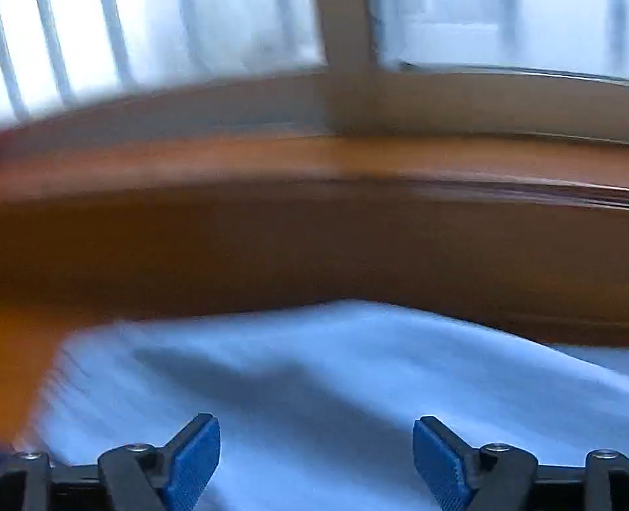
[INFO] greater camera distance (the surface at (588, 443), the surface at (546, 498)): the surface at (588, 443)
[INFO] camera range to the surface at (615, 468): 7.5 centimetres
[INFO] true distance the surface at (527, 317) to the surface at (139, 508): 25.6 centimetres
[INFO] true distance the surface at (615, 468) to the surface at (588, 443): 12.8 centimetres
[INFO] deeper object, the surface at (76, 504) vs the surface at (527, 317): the surface at (527, 317)
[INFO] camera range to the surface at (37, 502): 6.5 centimetres
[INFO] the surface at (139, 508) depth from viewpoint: 6.8 centimetres
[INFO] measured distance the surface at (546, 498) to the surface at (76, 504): 9.3 centimetres
